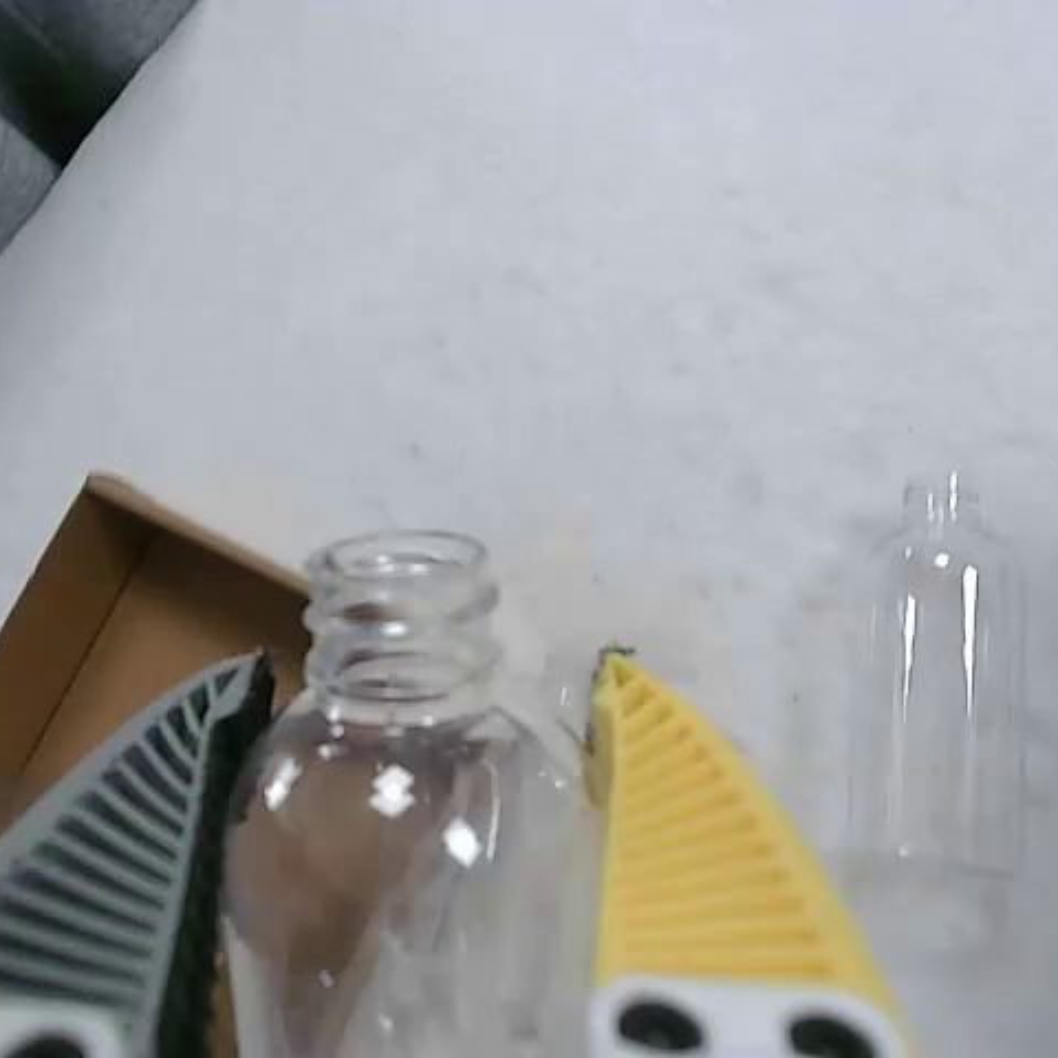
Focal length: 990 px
**If you measured the bottle near column 935, row 776 with a tape, what would you get along its longest side (inches)? Number only.**
4.7

**I'd like the distance from the camera to the bottle near column 935, row 776. (in inches) Number only.**
11.6

